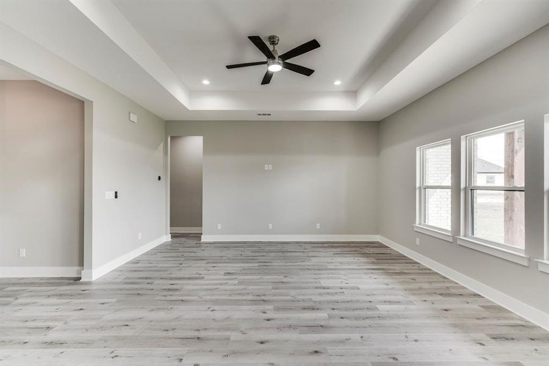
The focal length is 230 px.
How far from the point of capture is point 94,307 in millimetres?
2520

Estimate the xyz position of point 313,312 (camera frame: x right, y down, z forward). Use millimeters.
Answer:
(400, 1338, 2412)

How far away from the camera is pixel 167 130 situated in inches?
216

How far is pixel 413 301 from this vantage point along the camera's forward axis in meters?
2.64

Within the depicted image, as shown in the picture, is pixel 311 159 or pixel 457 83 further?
pixel 311 159

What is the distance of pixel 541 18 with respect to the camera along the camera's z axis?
2.03 meters

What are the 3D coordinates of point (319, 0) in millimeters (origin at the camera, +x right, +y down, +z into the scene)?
(438, -1786, 2285)

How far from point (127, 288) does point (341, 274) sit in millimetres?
2902

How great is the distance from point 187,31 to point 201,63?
78 cm

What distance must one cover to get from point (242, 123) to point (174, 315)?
4.17 meters

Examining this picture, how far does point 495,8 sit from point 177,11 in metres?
2.85

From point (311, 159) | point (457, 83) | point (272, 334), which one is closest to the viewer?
point (272, 334)

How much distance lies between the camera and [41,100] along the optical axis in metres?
3.29

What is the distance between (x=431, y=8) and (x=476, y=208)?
2.44 meters

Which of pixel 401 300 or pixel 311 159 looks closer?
pixel 401 300

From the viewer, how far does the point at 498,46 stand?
243 centimetres

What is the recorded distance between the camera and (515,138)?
2.56 metres

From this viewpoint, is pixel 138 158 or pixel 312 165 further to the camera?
pixel 312 165

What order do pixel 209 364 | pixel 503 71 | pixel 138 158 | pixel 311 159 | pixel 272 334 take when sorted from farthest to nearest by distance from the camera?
1. pixel 311 159
2. pixel 138 158
3. pixel 503 71
4. pixel 272 334
5. pixel 209 364

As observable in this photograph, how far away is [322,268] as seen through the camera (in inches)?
146

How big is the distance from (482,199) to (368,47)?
2444 millimetres

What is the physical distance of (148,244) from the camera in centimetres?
473

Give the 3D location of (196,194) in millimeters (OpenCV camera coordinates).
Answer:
(-2206, 337, 6629)
